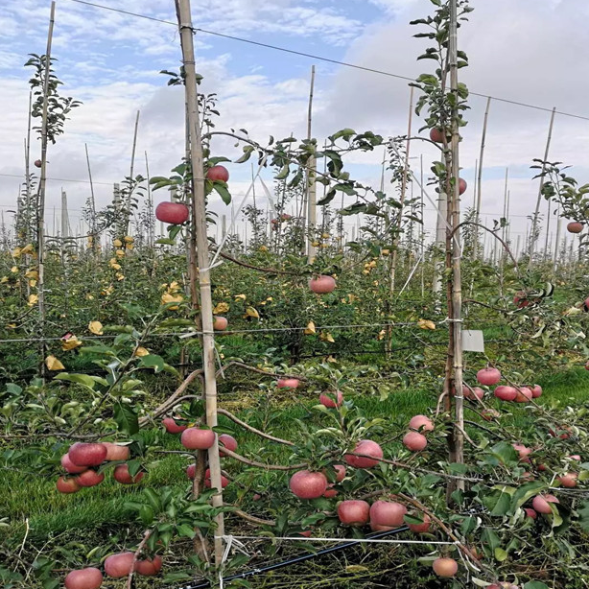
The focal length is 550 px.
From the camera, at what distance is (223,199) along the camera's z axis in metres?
1.54

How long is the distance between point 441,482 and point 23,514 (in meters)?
1.77

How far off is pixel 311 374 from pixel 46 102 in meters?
3.56

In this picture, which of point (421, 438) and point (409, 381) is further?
point (409, 381)

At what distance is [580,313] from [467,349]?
0.85 m

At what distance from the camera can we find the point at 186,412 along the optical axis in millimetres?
1839

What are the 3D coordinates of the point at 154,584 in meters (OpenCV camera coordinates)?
(-0.49, 1.03, 1.99)

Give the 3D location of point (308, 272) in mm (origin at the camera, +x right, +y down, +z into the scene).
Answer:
(45, -68, 1746)

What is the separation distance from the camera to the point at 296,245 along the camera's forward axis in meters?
4.42

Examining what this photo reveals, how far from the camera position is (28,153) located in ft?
20.1

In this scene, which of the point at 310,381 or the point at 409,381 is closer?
the point at 310,381

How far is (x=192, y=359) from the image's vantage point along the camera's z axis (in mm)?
4873

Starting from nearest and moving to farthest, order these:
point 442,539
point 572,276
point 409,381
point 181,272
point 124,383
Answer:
point 124,383, point 442,539, point 409,381, point 181,272, point 572,276

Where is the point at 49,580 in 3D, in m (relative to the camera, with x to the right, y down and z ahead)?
(-0.67, 0.78, 1.54)

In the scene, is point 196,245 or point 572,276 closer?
point 196,245

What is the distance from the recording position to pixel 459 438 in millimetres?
1970

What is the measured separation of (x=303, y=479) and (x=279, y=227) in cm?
640

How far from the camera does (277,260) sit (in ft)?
17.9

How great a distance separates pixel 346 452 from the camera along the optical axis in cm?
157

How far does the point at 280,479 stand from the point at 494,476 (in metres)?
0.98

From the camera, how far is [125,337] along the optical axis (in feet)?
4.57

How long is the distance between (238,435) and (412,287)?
6814 mm

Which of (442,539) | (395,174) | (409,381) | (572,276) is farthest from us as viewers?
(572,276)
